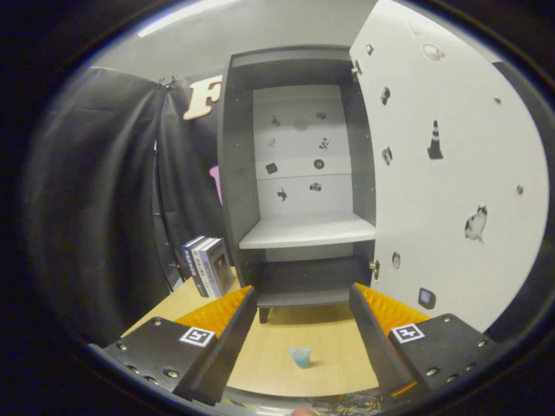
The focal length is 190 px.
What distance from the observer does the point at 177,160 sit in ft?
2.876

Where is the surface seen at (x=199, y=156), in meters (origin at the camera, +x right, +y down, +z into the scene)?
(-0.400, -0.297, 0.868)

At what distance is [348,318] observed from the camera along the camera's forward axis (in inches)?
18.32

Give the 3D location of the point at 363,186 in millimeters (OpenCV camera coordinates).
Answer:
(256, -75, 521)

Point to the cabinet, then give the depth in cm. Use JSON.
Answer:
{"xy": [300, 173], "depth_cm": 69.0}

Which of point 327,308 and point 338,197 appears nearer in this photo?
point 327,308

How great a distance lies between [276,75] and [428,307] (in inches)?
32.10

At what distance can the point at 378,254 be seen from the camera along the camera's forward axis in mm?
385

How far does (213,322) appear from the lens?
86 mm

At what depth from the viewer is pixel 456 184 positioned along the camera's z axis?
0.446 feet

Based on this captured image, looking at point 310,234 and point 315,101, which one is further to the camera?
point 315,101

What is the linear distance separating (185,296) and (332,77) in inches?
47.07

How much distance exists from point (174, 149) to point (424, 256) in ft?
3.646

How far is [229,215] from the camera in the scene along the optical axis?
1.374 ft

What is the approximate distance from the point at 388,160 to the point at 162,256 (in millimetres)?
1201

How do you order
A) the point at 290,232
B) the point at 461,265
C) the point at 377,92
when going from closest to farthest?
the point at 461,265 < the point at 377,92 < the point at 290,232

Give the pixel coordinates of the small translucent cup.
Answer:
(300, 356)

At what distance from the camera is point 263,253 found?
2.258 feet

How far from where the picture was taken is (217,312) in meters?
0.100
